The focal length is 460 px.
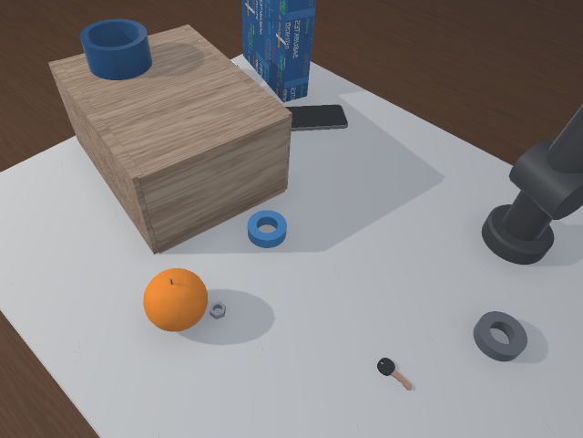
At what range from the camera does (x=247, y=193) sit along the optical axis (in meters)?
0.705

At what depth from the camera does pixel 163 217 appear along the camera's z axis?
0.624 meters

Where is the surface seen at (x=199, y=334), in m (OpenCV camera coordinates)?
(-0.118, 0.148, 0.590)

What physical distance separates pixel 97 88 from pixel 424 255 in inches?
21.36

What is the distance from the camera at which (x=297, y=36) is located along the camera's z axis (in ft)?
2.735

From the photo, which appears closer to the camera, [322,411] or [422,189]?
[322,411]

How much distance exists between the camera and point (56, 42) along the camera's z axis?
2.477 meters

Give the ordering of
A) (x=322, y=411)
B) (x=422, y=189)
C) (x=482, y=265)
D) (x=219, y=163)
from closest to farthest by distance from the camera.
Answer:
(x=322, y=411) < (x=219, y=163) < (x=482, y=265) < (x=422, y=189)

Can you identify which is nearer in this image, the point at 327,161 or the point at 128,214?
the point at 128,214

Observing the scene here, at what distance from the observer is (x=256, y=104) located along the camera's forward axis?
2.179 ft

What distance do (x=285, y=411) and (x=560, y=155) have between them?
0.464m

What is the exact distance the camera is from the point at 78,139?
801 mm

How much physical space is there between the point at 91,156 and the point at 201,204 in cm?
24.6

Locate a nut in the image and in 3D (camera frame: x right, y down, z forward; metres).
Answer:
[215, 307], at (-0.102, 0.117, 0.611)

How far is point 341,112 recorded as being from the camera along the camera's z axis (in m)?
0.903

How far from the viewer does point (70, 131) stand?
6.568 feet

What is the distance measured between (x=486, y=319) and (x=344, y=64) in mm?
2119

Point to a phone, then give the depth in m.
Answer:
(318, 118), 0.888 m

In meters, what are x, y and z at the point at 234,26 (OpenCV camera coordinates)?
(-0.335, -1.129, 2.694)
